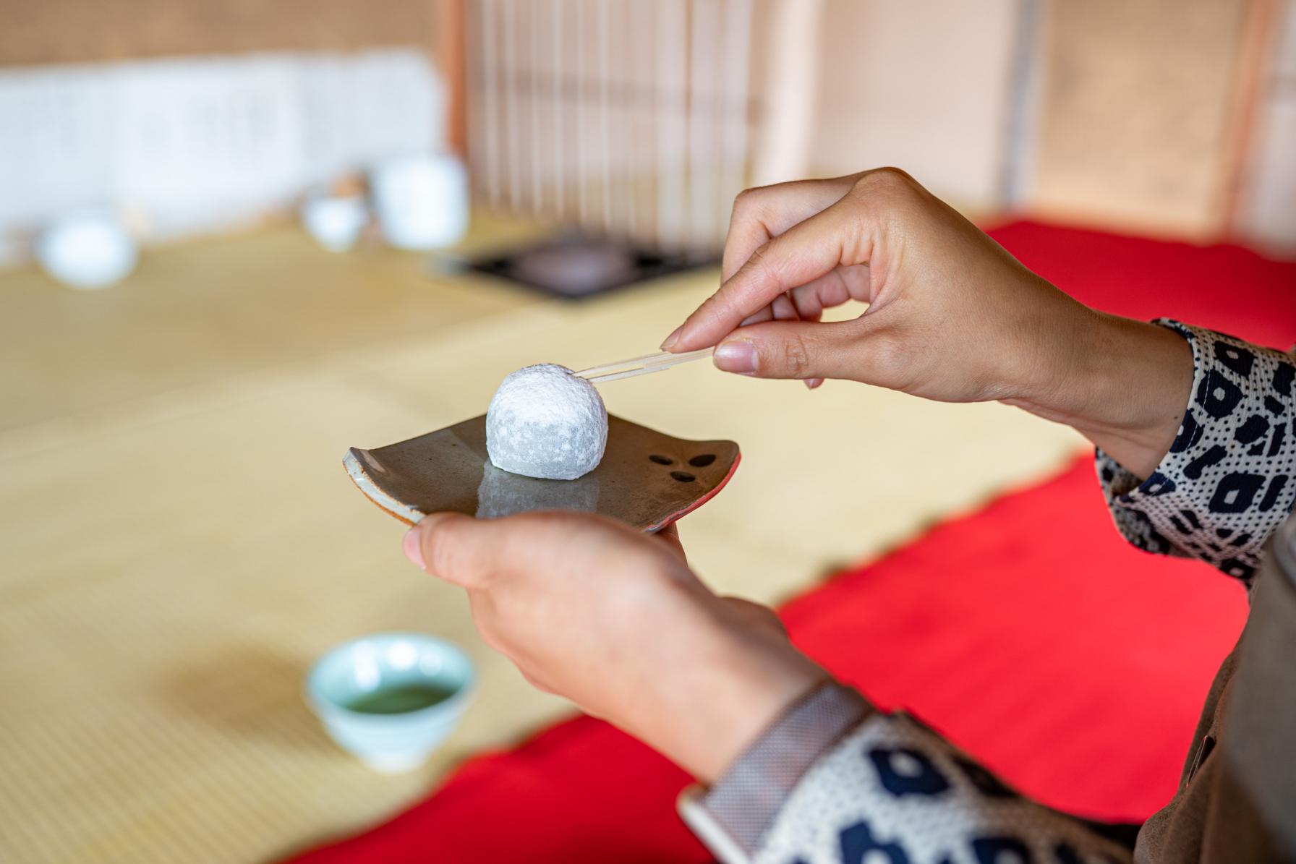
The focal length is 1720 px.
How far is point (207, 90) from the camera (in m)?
2.206
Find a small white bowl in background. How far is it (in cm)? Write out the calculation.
Location: (87, 250)
Opposite edges: (37, 248), (137, 251)
Span in pixels = sqrt((137 - 37)**2 + (251 - 248)**2) = 100 px
True span ~ 11.3 cm
Distance from the camera = focal length * true span / span in pixels = 1720 * 11.3 / 100 = 194.4 cm
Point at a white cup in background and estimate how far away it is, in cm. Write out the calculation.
Location: (421, 201)
Opposite edges: (374, 168), (466, 231)
Span in pixels = sqrt((466 - 374)**2 + (231 - 168)**2) = 112 px
True span ~ 14.1 cm
Distance from the camera = focal length * true span / span in pixels = 1720 * 14.1 / 112 = 216.5 cm
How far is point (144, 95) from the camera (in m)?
2.148
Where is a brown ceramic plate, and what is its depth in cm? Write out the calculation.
Location: (486, 489)
Opposite edges: (350, 473), (735, 469)
Span in pixels = sqrt((735 - 350)**2 + (473 - 469)**2) = 385 px
True span ~ 16.6 cm
Distance from the camera = focal length * true span / span in pixels = 1720 * 16.6 / 385 = 74.2 cm
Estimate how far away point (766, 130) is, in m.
2.112
